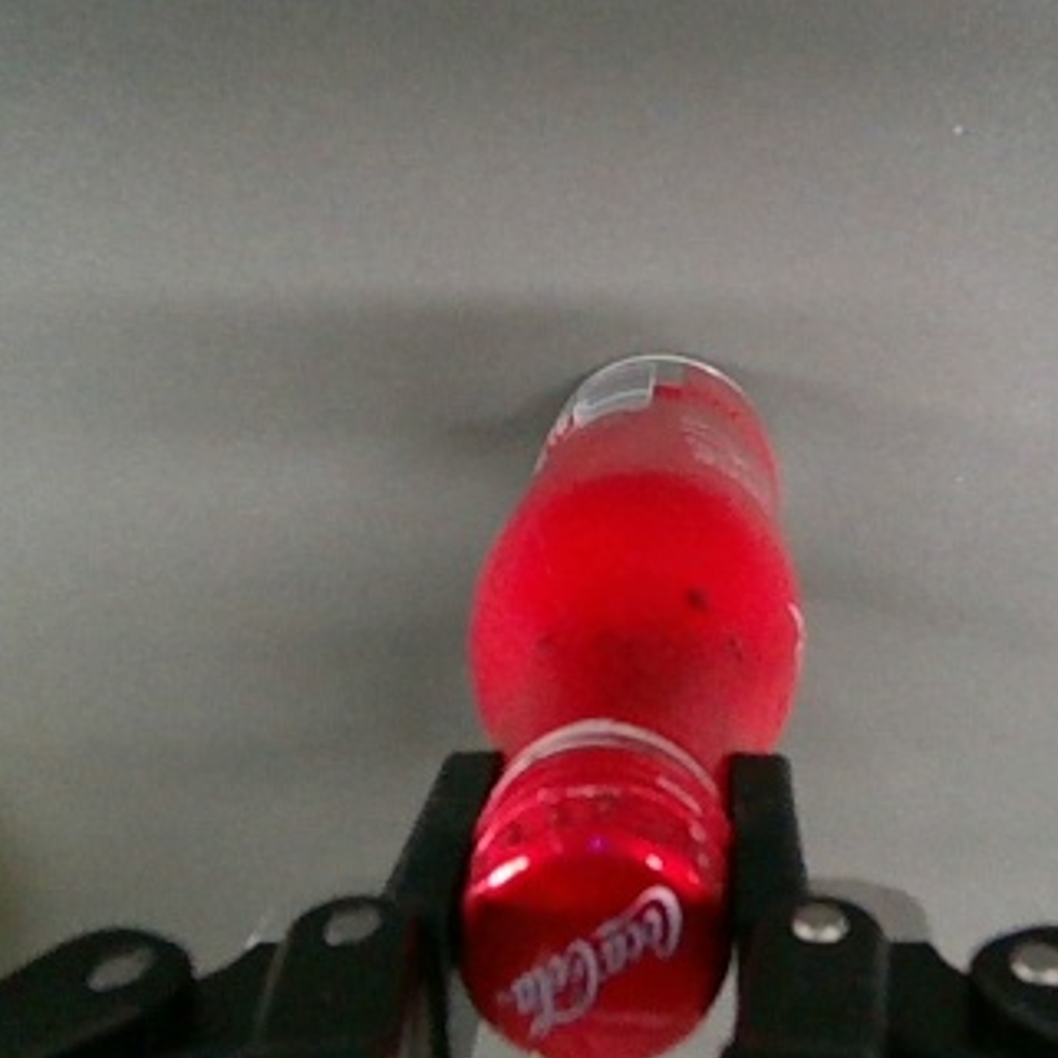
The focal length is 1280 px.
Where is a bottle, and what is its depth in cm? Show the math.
Position in the image: (637, 604)
Edges: (479, 707), (786, 717)
Apparent size = √((786 - 479)² + (717 - 707)²) = 307 px
Actual size ≈ 4.2 cm
Distance = focal length · actual size / apparent size = 1280 · 4.2 / 307 = 17.5 cm
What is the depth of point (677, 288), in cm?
29.0
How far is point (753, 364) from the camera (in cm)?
29.3
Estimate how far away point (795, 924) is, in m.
0.11
